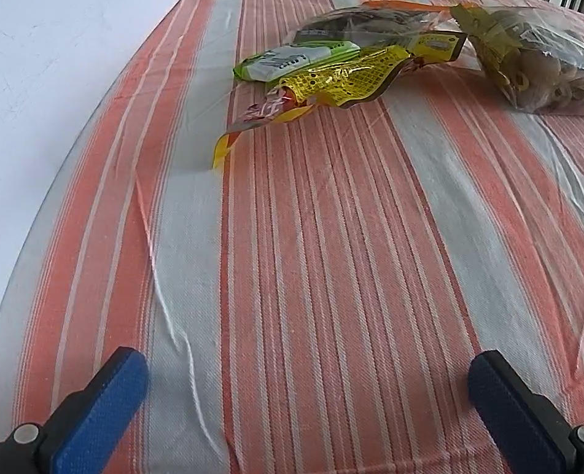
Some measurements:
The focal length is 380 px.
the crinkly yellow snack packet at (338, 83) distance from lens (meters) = 0.162
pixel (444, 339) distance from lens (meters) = 0.116
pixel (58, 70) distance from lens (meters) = 0.161
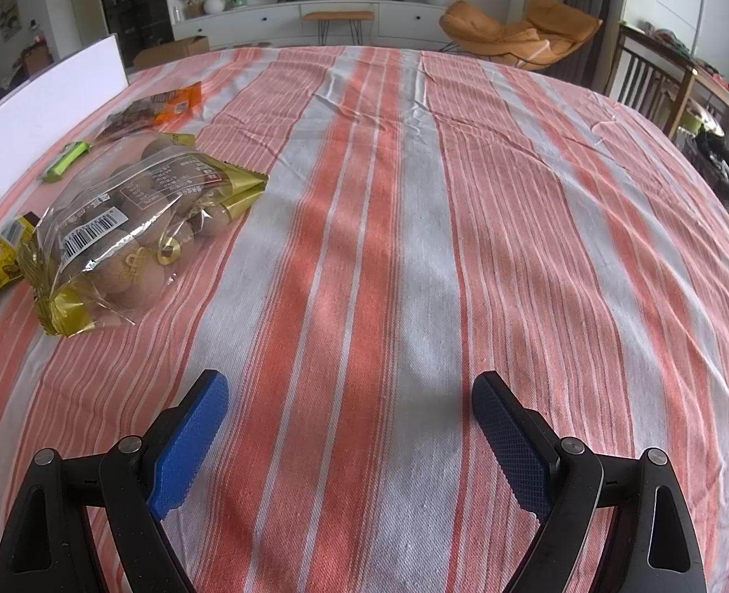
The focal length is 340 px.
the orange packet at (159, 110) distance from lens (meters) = 0.256
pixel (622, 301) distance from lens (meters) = 0.147
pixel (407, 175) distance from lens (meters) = 0.198
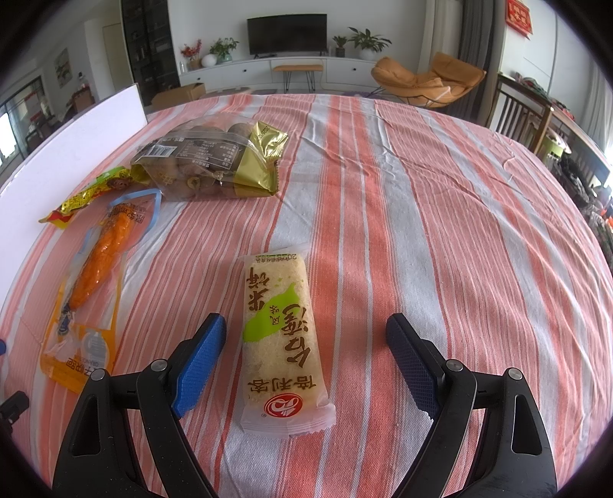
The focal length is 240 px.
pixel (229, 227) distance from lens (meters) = 0.166
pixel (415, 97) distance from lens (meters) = 1.197
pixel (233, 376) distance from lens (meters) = 0.105
